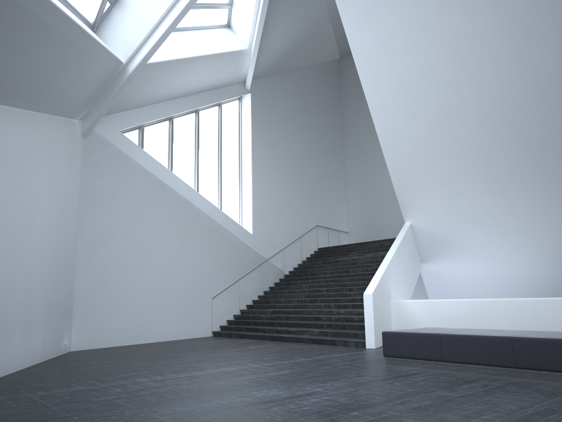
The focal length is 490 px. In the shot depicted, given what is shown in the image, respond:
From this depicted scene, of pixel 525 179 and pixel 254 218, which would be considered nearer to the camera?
pixel 525 179

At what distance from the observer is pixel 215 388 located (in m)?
6.52

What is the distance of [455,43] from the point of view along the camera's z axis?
10754 millimetres

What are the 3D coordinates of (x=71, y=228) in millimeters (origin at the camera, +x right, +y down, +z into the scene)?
(-5214, 443, 12088)

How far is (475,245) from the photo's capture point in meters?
15.7

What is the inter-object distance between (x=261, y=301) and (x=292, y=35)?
33.9ft

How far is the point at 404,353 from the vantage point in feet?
27.2

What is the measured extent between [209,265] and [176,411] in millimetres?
11623

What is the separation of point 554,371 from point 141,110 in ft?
41.9

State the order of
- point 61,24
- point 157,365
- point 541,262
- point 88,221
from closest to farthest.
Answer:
point 61,24 < point 157,365 < point 88,221 < point 541,262

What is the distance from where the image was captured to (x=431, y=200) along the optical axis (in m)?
15.4

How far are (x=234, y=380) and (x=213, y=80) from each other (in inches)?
492

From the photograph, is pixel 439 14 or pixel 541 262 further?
pixel 541 262

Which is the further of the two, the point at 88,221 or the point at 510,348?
the point at 88,221

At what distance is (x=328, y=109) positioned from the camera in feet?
85.3

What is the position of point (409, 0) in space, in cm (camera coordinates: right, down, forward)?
(282, -460, 1067)

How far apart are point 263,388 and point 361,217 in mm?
19750

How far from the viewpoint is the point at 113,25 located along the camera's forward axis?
38.4ft

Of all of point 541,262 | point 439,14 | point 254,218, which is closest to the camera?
point 439,14

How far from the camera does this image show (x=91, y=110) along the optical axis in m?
12.9

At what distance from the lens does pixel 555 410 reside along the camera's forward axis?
4.90m

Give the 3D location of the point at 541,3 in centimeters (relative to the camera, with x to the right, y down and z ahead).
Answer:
(484, -386, 904)

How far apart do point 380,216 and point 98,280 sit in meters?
15.4
